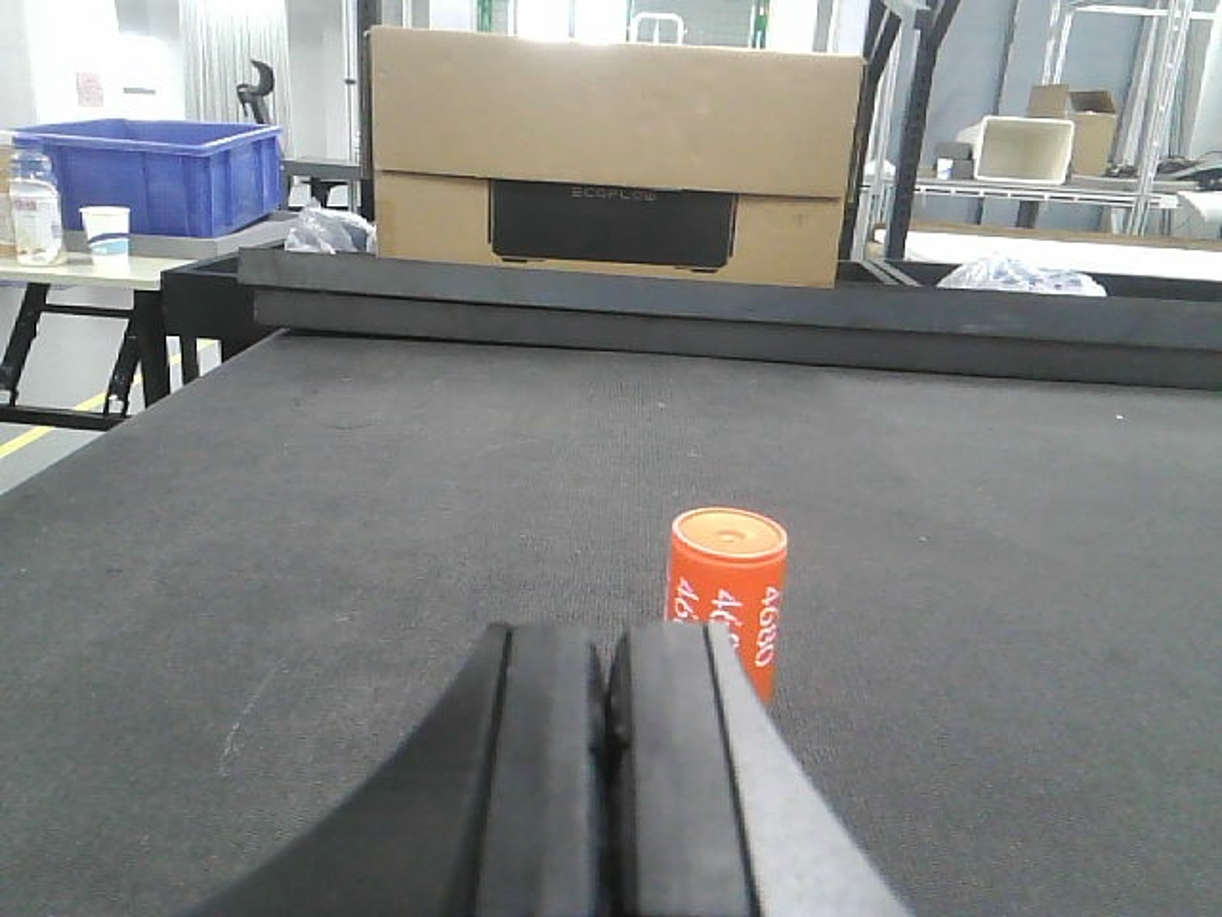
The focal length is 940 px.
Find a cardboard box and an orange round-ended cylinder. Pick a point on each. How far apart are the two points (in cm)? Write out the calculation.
Cardboard box: pixel (655, 161), depth ~ 90.6 cm
Orange round-ended cylinder: pixel (728, 553), depth ~ 35.6 cm
Difference across the image ~ 29.9 cm
Depth difference = 90.6 - 35.6 = 55.0 cm
Total distance = sqrt(difference across the image**2 + depth difference**2) = sqrt(29.9**2 + 55.0**2) = 62.6 cm
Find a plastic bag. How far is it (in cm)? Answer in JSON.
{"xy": [995, 272], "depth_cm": 168.8}
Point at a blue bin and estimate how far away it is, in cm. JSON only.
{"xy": [197, 180], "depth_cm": 148.1}
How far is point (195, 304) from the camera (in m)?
1.343
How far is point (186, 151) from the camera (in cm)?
146.5
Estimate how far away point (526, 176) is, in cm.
90.8
